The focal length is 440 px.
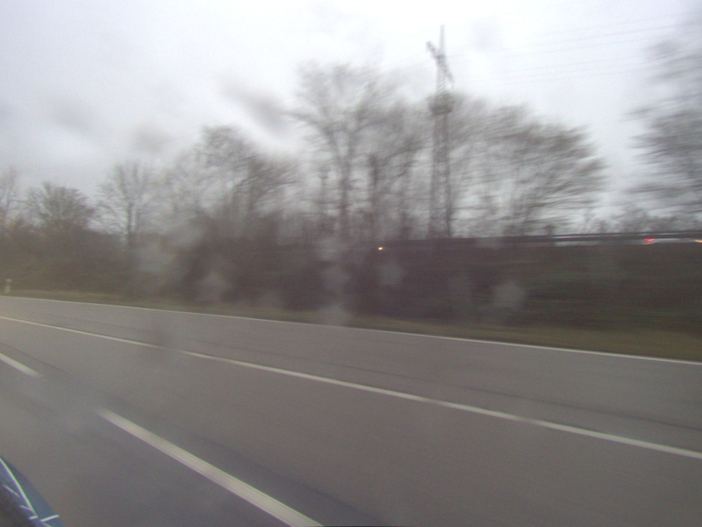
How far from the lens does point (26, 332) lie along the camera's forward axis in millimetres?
10669

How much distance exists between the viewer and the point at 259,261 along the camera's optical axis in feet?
72.1

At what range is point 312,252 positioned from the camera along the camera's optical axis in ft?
66.8

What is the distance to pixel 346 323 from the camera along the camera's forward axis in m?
11.0

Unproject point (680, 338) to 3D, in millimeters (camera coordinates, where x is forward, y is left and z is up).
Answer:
(8490, -6504, -1443)

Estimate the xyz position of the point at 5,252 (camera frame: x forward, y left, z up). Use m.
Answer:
(42.52, 32.95, 1.03)

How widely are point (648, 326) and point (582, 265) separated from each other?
437 cm

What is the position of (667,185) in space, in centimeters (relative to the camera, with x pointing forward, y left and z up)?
(1697, -1248, 300)

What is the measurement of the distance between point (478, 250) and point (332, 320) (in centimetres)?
716

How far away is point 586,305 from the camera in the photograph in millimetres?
12350

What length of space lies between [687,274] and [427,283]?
8019mm

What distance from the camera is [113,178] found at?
1862 inches

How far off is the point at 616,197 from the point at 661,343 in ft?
40.5

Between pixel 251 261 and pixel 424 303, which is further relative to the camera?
pixel 251 261

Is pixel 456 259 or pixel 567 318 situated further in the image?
pixel 456 259

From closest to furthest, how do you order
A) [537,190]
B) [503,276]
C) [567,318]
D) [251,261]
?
[567,318] → [503,276] → [251,261] → [537,190]

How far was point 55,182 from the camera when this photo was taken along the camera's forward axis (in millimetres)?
56003

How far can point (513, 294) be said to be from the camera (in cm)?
1350

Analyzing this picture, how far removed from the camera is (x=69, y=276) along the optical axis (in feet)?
110

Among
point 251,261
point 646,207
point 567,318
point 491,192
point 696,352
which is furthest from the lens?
point 491,192

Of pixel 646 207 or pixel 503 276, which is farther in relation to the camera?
pixel 646 207

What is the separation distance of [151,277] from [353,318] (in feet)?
56.7

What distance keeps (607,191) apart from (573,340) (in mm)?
24460
